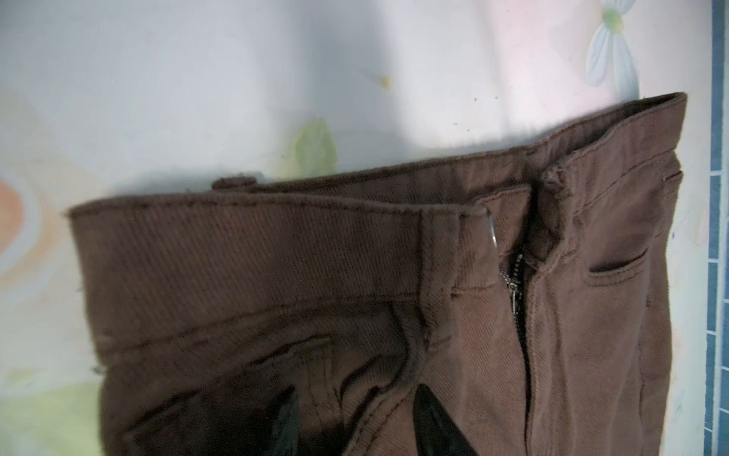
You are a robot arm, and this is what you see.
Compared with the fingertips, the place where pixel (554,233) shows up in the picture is higher.
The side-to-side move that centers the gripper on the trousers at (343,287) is 4 mm to the left.
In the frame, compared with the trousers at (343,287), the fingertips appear lower.
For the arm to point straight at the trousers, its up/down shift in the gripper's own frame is 32 mm up.
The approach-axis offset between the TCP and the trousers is 17 mm.
